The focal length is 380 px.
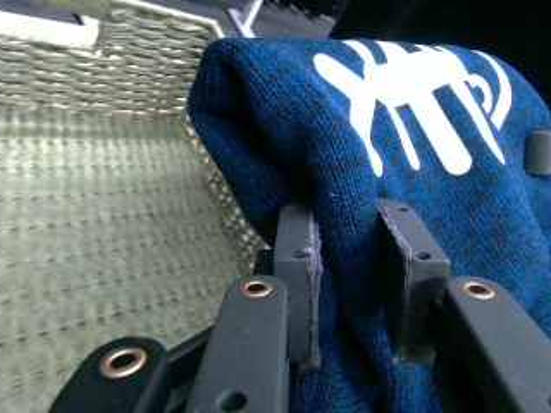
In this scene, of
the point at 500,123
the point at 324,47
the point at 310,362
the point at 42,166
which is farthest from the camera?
the point at 42,166

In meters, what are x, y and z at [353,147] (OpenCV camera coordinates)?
(0.020, -0.015, 0.092)

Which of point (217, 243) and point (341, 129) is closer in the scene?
point (341, 129)

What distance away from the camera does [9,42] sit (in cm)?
28.2

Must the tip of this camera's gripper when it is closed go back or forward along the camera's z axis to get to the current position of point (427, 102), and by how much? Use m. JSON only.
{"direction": "forward", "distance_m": 0.043}

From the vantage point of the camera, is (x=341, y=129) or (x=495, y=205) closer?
(x=341, y=129)

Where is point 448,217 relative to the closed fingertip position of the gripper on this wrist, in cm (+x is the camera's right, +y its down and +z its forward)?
(4.8, -0.3, 3.0)

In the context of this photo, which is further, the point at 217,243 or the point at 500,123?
the point at 217,243

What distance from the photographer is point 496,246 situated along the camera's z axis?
136 mm

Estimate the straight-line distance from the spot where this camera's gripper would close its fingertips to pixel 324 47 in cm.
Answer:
6.7

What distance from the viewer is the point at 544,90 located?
122.8cm

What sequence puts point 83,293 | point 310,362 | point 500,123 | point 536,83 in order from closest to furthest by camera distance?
point 310,362 < point 500,123 < point 83,293 < point 536,83

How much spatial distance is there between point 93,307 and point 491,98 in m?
0.275

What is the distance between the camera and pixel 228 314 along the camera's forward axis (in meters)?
0.065

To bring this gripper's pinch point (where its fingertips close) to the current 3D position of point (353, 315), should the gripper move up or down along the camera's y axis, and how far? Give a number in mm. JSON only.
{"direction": "down", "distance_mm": 21}

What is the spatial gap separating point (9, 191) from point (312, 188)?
272mm

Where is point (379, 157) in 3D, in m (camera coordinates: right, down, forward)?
(0.036, -0.017, 0.125)

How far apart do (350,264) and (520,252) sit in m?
0.086

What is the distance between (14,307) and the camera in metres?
0.244

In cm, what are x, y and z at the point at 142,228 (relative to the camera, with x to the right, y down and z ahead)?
(-10.6, 1.7, 31.2)

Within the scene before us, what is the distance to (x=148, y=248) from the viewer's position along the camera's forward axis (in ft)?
1.002

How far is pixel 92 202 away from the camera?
307mm

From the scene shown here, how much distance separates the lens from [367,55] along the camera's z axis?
146 millimetres

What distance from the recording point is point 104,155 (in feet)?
1.102

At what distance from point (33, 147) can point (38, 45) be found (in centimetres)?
7.6

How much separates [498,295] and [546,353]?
0.052 ft

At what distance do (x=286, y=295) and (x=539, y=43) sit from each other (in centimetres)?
159.6
